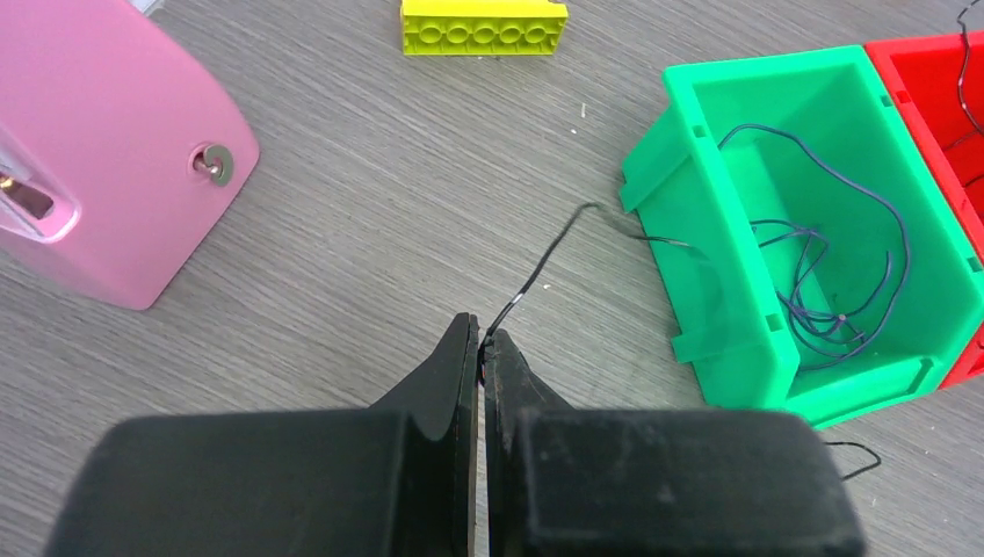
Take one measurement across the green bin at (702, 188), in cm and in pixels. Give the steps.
Actual size ≈ 18.4 cm
Edges: (740, 60), (864, 412)
Size in pixels = √((864 - 740)² + (412 - 60)²) = 373 px
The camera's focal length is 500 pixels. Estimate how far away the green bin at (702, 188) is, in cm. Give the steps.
Depth = focal length · actual size / size in pixels = 500 · 18.4 / 373 = 24.7 cm
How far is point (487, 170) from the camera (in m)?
0.289
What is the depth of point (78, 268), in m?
0.194
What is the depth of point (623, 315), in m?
0.276
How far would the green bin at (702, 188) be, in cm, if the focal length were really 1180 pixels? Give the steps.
Depth = focal length · actual size / size in pixels = 1180 · 18.4 / 373 = 58.2 cm
